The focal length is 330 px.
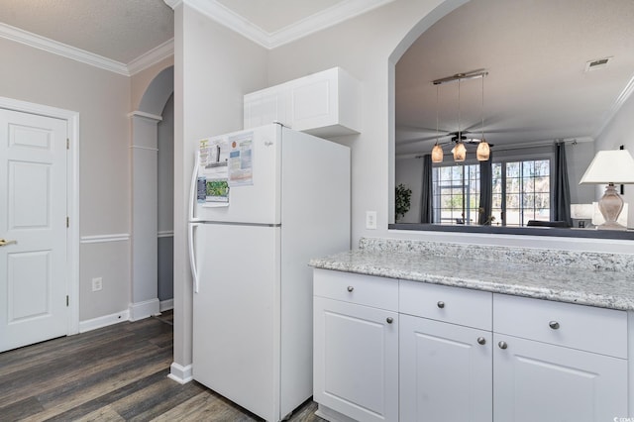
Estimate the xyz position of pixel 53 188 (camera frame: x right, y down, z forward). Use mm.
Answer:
(-2336, -198, 2900)

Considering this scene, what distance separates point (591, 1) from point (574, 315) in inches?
97.7

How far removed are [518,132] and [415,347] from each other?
6.57m

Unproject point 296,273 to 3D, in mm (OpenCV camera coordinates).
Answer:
(-116, 361, 1872)

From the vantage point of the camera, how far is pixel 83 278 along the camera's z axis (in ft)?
10.2

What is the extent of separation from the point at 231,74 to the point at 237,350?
1984 millimetres

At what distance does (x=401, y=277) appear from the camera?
148cm

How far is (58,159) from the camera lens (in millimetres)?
2934

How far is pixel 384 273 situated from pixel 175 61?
6.53 ft

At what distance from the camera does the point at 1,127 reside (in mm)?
2627

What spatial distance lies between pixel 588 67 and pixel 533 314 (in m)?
3.67

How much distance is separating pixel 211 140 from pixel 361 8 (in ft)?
4.60

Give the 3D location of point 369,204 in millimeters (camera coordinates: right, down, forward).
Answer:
(372, -45, 2291)

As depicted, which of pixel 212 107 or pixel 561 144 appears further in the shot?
pixel 561 144

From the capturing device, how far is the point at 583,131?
6.47 m

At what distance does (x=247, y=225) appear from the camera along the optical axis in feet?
6.08

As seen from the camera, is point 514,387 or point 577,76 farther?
point 577,76

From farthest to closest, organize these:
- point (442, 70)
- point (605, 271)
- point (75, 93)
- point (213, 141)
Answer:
point (442, 70), point (75, 93), point (213, 141), point (605, 271)

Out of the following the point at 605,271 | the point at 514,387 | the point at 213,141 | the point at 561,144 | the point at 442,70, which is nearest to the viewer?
the point at 514,387

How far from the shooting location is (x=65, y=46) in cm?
290

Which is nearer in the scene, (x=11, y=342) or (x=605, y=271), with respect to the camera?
(x=605, y=271)

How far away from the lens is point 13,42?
8.84ft

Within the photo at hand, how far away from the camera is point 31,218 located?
2787 millimetres
